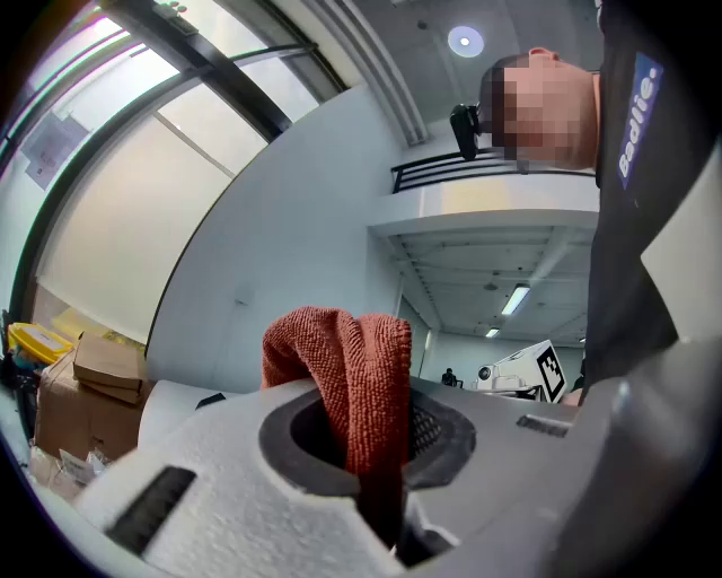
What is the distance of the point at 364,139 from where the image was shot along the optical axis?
1.579m

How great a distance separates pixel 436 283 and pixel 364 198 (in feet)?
6.161

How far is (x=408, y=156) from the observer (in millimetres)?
2265

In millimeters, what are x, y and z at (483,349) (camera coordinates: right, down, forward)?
(3247, 1603, 3782)

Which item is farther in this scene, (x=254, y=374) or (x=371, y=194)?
(x=371, y=194)

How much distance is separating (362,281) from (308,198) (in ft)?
2.929

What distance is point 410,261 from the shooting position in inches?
89.96

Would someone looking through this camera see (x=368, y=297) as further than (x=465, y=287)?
No

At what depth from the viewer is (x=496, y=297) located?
2.426m

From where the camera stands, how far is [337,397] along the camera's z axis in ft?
0.237

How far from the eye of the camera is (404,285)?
2.595 metres

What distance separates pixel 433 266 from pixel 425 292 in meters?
0.892

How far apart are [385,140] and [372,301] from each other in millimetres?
2239

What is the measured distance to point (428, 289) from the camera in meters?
3.049

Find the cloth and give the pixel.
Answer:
[344, 374]

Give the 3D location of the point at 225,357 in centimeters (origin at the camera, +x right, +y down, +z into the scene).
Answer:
(-70.1, 35.7, 71.3)

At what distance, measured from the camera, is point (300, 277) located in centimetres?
109.7

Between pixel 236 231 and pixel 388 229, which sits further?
pixel 388 229
